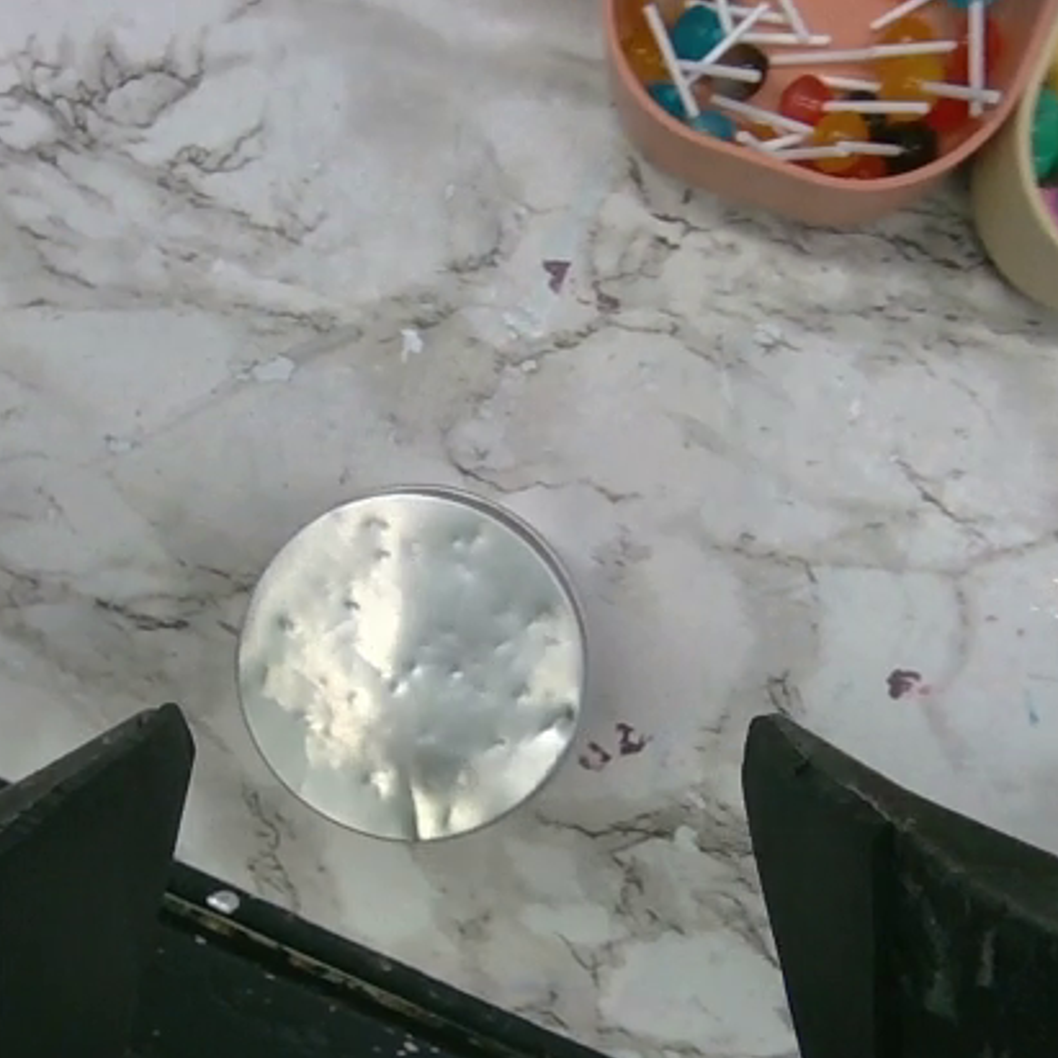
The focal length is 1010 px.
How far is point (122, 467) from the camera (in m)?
0.307
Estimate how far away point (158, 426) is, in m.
0.305
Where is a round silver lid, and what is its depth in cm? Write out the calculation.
Location: (410, 649)
Opposite edges: (411, 490), (411, 837)
Span in pixels = 837 - 490 = 347 px
Actual span ≈ 8.1 cm
Depth = focal length · actual span / span in pixels = 1010 · 8.1 / 347 = 23.6 cm
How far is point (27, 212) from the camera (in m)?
0.303
